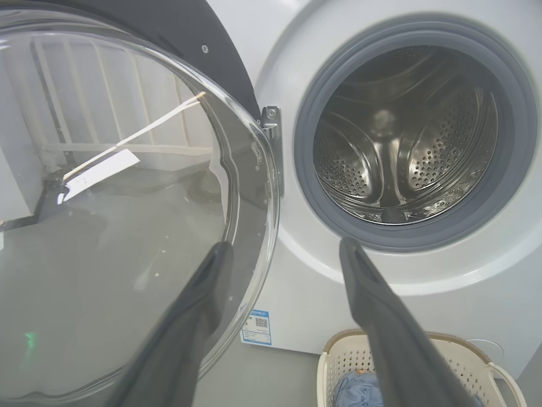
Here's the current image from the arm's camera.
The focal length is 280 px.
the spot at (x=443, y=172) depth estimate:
68.7 centimeters
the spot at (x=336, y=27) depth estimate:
35.1 centimeters
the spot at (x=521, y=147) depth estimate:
34.1 centimeters
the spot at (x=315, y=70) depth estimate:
37.7 centimeters
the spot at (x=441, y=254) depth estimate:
43.0 centimeters
